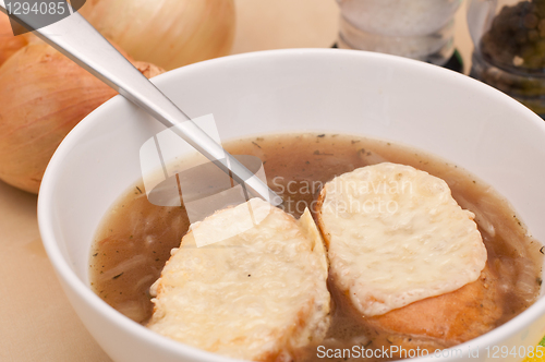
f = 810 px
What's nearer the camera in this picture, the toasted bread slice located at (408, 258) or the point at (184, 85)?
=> The toasted bread slice located at (408, 258)
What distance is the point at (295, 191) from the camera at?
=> 30.3 cm
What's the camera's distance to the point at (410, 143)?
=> 32.7 cm
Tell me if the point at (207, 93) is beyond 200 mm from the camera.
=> Yes
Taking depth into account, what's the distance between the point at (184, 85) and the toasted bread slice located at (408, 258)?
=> 11.3 cm
